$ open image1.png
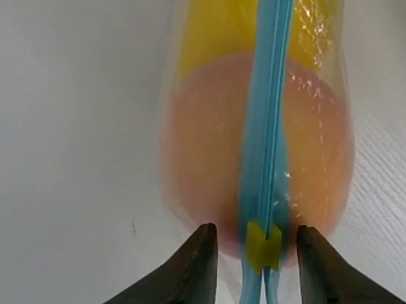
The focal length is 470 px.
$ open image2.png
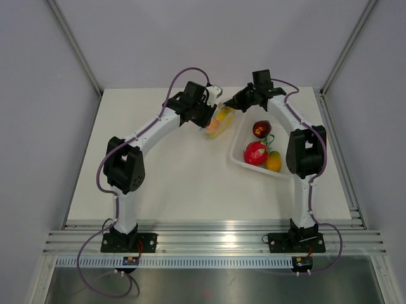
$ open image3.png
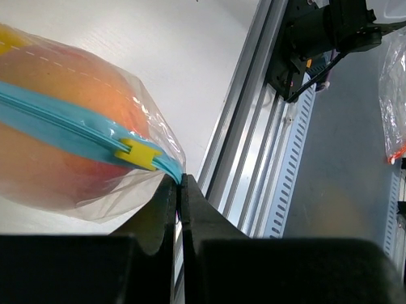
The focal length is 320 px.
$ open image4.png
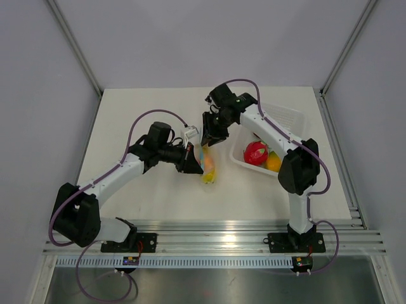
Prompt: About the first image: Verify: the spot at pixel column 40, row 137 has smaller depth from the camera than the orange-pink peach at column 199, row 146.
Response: Nope.

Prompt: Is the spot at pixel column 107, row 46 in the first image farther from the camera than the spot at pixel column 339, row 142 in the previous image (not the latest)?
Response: Nope.

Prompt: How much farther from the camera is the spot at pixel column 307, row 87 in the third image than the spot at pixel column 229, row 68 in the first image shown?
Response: 333 millimetres.

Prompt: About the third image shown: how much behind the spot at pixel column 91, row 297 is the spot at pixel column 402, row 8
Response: Roughly 310 millimetres.

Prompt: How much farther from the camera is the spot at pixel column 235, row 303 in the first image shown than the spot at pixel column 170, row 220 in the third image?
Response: 199 millimetres.

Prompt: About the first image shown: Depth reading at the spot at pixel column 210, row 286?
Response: Roughly 127 millimetres.

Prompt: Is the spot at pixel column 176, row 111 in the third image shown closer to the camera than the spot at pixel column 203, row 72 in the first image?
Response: Nope.

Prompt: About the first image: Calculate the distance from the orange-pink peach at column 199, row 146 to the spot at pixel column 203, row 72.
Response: Roughly 24 millimetres.

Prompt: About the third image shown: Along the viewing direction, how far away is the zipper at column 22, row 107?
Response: Roughly 102 millimetres.

